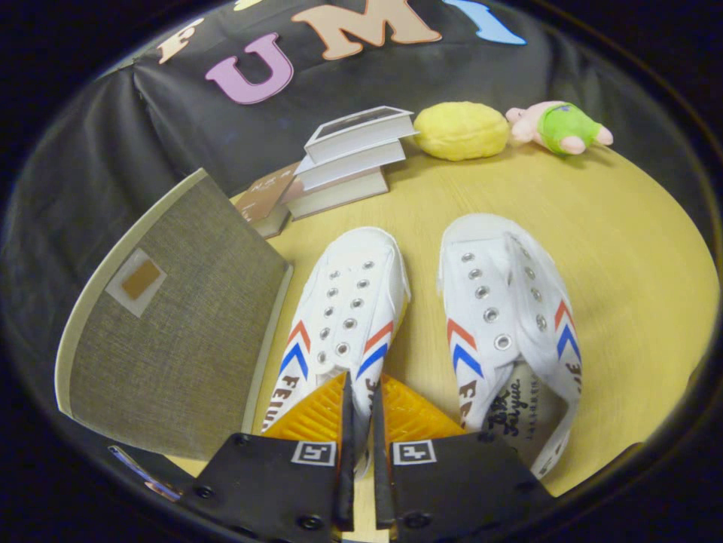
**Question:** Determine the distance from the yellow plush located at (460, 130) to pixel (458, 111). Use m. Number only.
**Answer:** 0.047

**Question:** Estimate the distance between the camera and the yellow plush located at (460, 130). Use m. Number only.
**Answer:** 0.295

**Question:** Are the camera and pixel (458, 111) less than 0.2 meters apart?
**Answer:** Nope.

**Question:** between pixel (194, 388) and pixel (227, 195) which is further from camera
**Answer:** pixel (227, 195)

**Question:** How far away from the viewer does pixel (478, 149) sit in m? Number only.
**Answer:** 0.315

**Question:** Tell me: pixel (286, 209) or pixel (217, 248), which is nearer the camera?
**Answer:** pixel (217, 248)

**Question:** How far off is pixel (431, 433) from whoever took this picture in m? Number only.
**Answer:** 0.076

